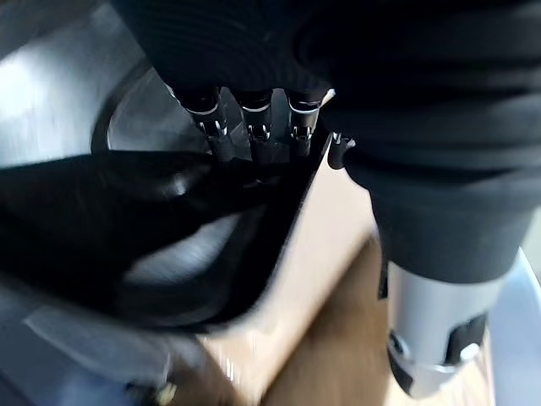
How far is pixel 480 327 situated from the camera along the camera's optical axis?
0.219 ft

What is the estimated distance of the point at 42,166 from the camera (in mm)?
118

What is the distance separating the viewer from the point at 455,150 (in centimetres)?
4.6

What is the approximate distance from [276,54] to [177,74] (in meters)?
0.036

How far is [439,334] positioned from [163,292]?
0.101 metres

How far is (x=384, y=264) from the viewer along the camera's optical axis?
0.074 meters

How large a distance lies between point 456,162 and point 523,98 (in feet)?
0.041

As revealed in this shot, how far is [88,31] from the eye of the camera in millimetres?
132

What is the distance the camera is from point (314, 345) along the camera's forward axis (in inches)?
4.83

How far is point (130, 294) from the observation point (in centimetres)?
11.0

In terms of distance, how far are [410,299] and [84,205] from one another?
13.2cm

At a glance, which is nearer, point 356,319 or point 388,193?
point 388,193

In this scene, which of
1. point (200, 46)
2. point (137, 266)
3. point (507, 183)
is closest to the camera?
point (507, 183)

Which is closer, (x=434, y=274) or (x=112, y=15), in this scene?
(x=434, y=274)

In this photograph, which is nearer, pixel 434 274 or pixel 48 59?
pixel 434 274

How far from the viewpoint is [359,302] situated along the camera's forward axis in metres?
0.132

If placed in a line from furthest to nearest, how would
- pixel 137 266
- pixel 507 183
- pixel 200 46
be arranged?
1. pixel 137 266
2. pixel 200 46
3. pixel 507 183

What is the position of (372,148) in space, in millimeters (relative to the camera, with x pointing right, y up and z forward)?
(21, 15, 57)

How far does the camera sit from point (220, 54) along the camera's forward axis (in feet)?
0.222

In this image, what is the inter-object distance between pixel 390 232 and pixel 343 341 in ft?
0.251

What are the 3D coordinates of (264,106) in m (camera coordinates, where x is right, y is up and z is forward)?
(-0.006, 0.052, 0.121)

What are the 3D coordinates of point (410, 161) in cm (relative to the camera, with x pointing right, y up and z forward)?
(2.6, 1.1, 5.2)

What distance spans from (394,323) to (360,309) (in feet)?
0.179
